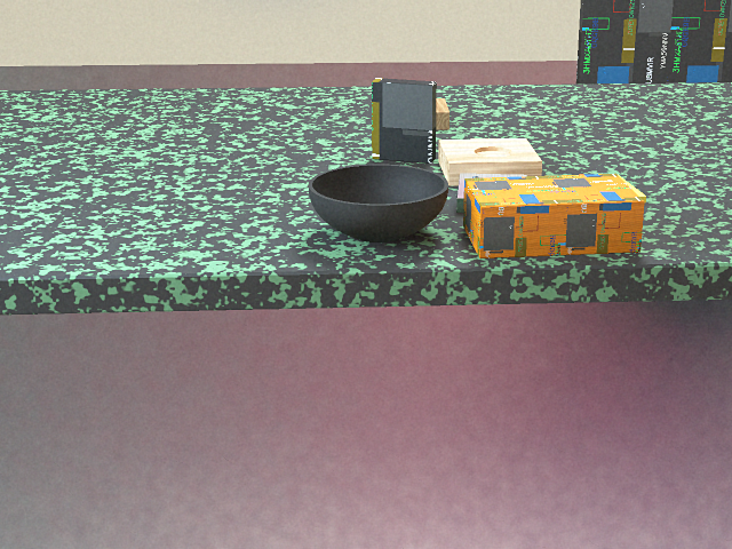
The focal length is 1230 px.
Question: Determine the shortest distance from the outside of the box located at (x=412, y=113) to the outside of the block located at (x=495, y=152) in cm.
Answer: 0.4 cm

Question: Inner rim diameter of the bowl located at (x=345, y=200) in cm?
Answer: 10.5 cm

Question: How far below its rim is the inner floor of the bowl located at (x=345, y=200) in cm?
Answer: 3.6 cm

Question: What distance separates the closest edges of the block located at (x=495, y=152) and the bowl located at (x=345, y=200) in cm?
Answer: 9.2 cm

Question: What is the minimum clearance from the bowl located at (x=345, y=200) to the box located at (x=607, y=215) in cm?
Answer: 1.5 cm

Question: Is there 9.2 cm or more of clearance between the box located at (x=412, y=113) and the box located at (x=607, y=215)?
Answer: yes

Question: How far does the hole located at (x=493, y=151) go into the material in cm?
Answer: 0.4 cm

